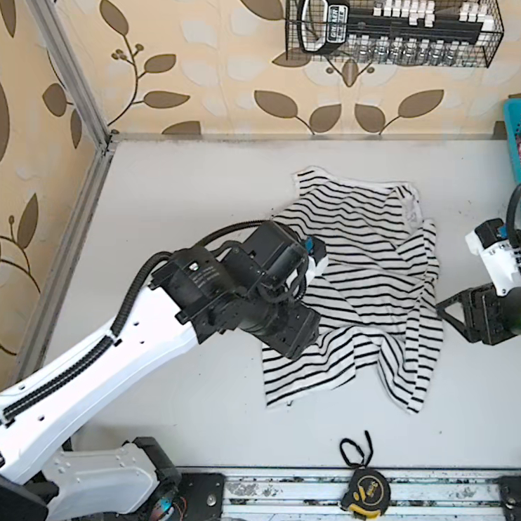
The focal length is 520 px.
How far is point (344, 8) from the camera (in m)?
0.830
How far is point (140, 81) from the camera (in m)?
1.145
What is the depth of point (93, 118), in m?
1.195
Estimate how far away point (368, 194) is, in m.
1.125
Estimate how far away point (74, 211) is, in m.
1.160
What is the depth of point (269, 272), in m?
0.566
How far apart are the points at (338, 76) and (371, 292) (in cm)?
47.3
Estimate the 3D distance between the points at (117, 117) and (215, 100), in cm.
24.9
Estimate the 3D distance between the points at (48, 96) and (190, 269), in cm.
73.5
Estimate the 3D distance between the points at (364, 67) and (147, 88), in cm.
49.2
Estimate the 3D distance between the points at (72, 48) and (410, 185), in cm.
77.5
